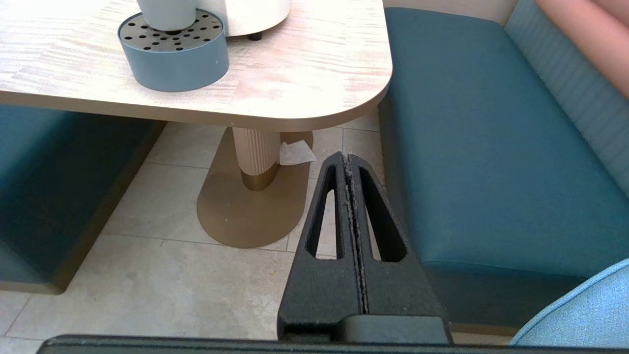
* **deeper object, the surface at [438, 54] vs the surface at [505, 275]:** the surface at [438, 54]
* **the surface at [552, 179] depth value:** 71.4 cm
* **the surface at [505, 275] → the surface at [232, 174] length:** 93.3 cm
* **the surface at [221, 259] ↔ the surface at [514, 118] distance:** 93.8 cm
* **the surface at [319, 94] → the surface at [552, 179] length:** 63.3 cm
